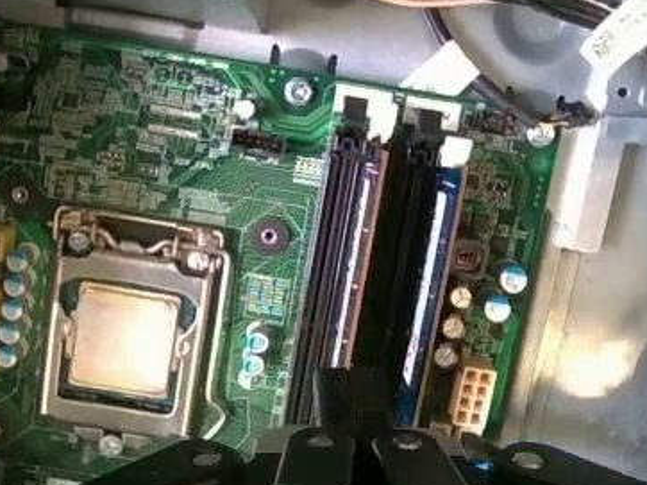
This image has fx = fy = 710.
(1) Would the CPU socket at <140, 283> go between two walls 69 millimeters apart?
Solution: Yes
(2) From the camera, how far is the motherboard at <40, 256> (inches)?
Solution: 8.3 inches
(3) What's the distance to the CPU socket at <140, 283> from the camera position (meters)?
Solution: 0.208 meters
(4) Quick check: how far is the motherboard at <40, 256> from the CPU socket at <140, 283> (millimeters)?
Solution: 32 millimeters
